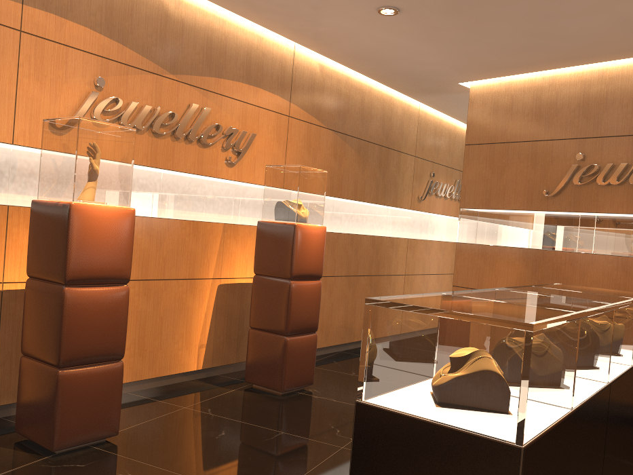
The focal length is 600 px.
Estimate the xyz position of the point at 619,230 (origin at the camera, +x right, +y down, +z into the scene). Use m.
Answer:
(2.90, -0.07, 5.76)

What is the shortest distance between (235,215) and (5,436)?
2689mm

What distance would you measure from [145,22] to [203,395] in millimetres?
3048

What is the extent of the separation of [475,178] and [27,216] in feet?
15.7

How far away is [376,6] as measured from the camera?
492 centimetres

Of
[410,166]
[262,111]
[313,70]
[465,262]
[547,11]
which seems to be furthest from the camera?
[410,166]

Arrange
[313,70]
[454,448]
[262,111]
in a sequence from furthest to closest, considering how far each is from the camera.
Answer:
[313,70] > [262,111] > [454,448]

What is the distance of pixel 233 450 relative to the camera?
12.6 feet

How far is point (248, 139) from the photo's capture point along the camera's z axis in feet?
18.7

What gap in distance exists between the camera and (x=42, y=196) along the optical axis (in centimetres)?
372

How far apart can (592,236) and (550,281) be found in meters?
0.62

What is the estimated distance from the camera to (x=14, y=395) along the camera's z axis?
4106 mm

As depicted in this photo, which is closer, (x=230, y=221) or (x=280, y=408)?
(x=280, y=408)

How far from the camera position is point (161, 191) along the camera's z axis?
4.98 meters

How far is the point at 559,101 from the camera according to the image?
6271mm

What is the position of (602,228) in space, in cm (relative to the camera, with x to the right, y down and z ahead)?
(279, -9, 588)

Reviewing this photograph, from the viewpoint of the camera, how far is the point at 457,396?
1939 millimetres

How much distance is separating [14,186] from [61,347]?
123 centimetres

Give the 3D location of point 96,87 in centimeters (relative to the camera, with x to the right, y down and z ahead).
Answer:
(-162, -110, 444)

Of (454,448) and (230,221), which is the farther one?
(230,221)

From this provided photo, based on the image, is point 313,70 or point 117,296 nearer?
point 117,296

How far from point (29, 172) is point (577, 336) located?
3.55 metres

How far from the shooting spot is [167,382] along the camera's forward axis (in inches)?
206
